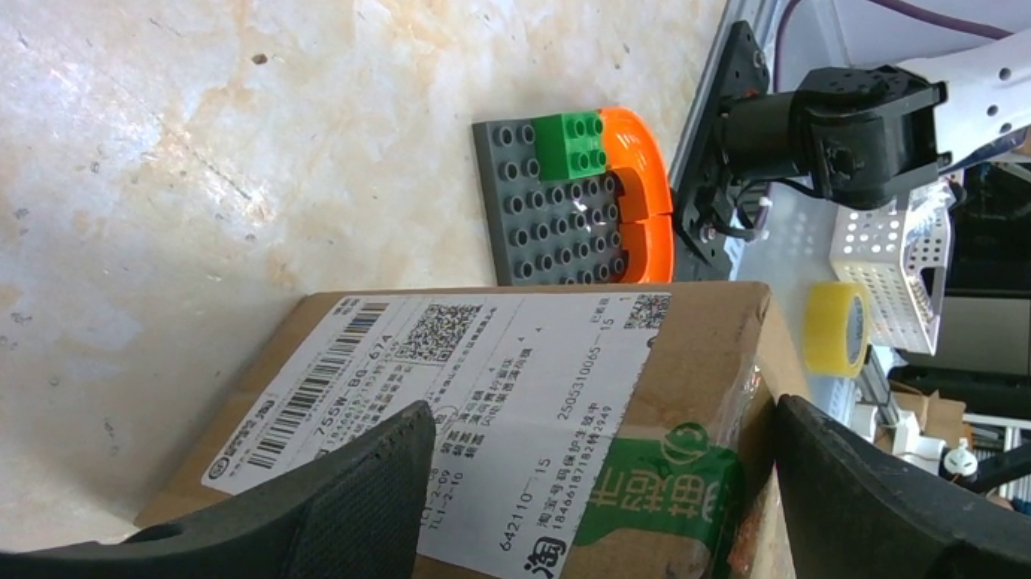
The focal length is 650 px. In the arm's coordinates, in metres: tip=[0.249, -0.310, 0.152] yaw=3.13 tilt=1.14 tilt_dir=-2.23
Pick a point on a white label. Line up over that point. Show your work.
White label: at (521, 363)
Going straight down, the gripper lands at: (604, 413)
Offset right in the picture ≈ -0.005 m
Offset up in the picture ≈ 0.011 m
Picture right, in the arm's axes = (cos(yaw), sin(yaw)) = (cos(3.13), sin(3.13)) = (-1.000, 0.012)
Picture up, in the arm's axes = (-sin(yaw), cos(yaw)) = (-0.012, -1.000)
Move = offset right * picture right + offset up * picture up = -0.005 * (-1.000, 0.012) + 0.011 * (-0.012, -1.000) = (0.005, -0.011) m
New position = tip + move = (0.249, -0.310) + (0.005, -0.011) = (0.254, -0.321) m
Length of the move = sqrt(0.005^2 + (-0.011)^2) = 0.012 m
Lined up before the move (within 0.02 m)? 0.012 < 0.02, so yes
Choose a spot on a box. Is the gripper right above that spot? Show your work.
Box: at (643, 370)
Going straight down, the gripper lands at: (604, 413)
Offset right in the picture ≈ -0.001 m
Offset up in the picture ≈ 0.011 m
Picture right, in the arm's axes = (cos(yaw), sin(yaw)) = (cos(3.13), sin(3.13)) = (-1.000, 0.012)
Picture up, in the arm's axes = (-sin(yaw), cos(yaw)) = (-0.012, -1.000)
Move = offset right * picture right + offset up * picture up = -0.001 * (-1.000, 0.012) + 0.011 * (-0.012, -1.000) = (0.001, -0.011) m
New position = tip + move = (0.249, -0.310) + (0.001, -0.011) = (0.250, -0.321) m
Length of the move = sqrt(0.001^2 + (-0.011)^2) = 0.011 m
Lined up (within 0.02 m)? 0.011 < 0.02, so yes
